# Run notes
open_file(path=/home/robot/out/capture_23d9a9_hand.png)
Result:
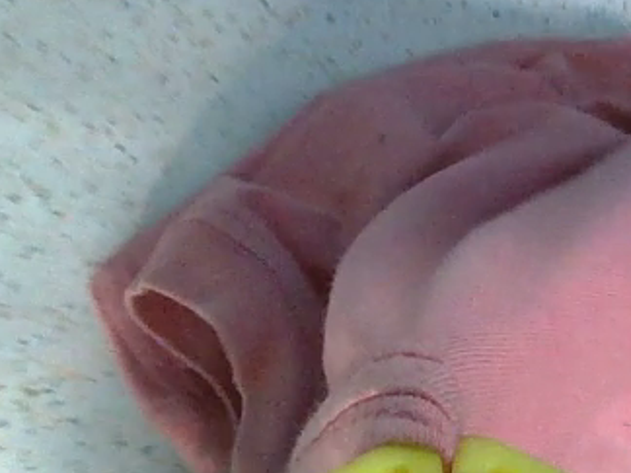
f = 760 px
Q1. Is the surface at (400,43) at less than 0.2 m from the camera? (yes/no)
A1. No.

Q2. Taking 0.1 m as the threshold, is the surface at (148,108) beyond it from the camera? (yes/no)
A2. Yes.

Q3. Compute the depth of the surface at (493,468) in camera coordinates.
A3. 0.081 m.

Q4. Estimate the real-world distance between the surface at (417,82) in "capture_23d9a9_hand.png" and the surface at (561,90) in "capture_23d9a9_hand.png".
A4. 0.064 m.

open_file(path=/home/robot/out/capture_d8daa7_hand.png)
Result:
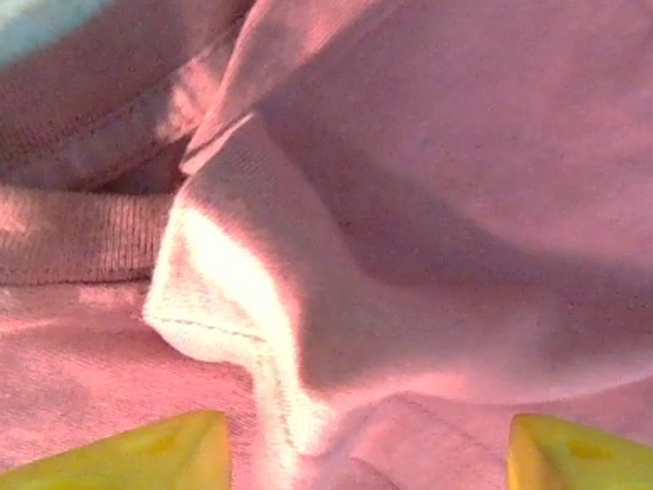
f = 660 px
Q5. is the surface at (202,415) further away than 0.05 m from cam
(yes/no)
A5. Yes.

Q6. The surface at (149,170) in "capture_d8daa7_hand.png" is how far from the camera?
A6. 0.127 m.

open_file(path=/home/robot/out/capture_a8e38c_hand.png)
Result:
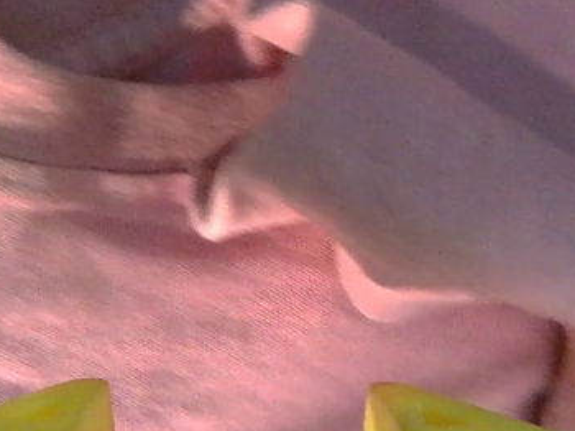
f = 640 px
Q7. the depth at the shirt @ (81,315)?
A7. 0.129 m.

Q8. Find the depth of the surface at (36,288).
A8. 0.124 m.

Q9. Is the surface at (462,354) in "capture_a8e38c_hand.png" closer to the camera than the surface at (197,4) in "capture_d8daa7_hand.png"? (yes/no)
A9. No.

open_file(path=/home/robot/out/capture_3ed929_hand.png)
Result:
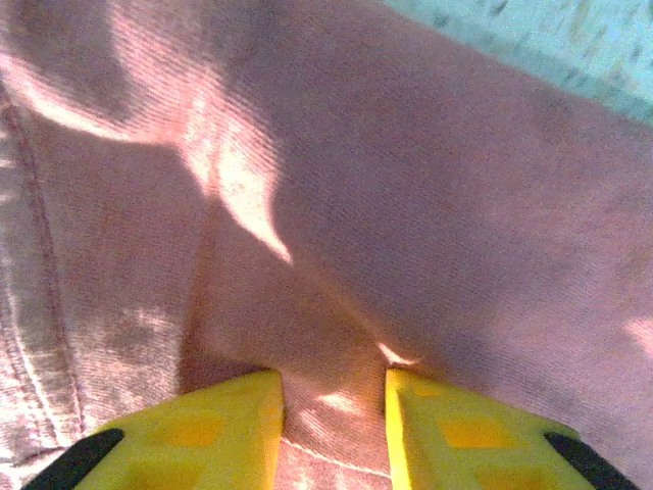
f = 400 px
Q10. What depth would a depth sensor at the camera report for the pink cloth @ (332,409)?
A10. 0.093 m.

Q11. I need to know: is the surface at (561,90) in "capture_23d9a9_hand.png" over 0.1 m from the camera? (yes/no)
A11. Yes.

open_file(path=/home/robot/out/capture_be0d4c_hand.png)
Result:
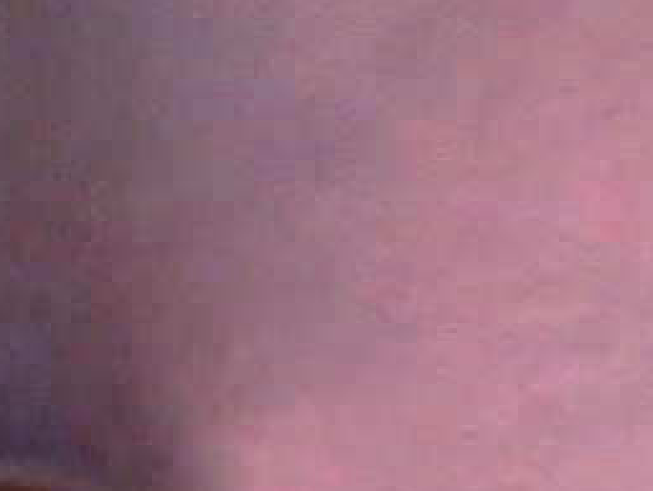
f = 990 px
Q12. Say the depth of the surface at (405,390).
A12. 0.134 m.

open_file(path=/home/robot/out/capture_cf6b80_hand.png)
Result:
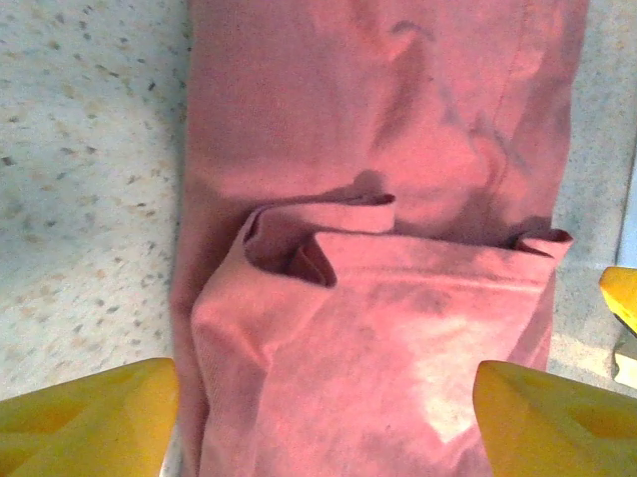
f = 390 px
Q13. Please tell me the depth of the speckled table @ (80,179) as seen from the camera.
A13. 0.115 m.

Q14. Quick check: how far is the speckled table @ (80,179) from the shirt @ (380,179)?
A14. 0.110 m.

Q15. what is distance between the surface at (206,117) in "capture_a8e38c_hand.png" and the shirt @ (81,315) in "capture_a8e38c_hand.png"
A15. 0.048 m.

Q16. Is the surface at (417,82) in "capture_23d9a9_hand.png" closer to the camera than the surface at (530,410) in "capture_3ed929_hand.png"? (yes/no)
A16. No.

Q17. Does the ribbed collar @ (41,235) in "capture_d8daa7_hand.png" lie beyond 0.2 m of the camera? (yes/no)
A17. No.

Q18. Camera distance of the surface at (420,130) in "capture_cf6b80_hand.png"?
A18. 0.172 m.

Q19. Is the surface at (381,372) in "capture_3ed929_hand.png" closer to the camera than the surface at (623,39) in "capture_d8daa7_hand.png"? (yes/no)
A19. Yes.

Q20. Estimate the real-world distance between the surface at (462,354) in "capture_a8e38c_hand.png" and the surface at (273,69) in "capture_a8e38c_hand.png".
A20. 0.082 m.

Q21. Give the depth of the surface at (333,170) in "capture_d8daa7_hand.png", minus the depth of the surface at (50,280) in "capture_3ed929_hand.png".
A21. 0.058 m.

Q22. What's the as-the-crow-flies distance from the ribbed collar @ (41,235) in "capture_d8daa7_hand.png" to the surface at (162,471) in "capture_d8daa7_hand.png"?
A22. 0.060 m.

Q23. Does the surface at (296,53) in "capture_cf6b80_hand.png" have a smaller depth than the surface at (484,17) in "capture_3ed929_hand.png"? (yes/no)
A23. No.

